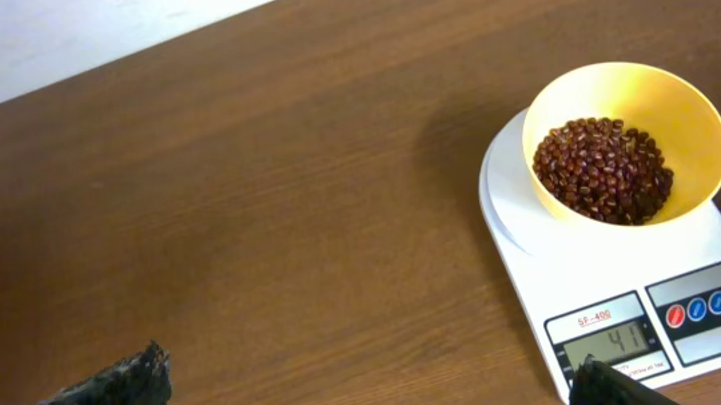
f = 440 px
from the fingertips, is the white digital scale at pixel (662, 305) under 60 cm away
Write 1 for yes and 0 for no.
1
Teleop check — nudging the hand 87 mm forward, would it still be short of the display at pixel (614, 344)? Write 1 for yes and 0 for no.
1
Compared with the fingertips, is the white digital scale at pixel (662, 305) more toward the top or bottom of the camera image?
top
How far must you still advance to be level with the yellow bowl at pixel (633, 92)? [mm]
240 mm
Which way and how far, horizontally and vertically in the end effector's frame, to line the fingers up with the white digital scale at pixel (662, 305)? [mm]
195 mm to the right, 104 mm down
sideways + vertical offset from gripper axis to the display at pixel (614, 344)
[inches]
6 in to the right, 5 in down
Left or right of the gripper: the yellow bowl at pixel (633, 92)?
right
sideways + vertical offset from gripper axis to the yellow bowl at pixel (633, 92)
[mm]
179 mm to the right, 24 mm up
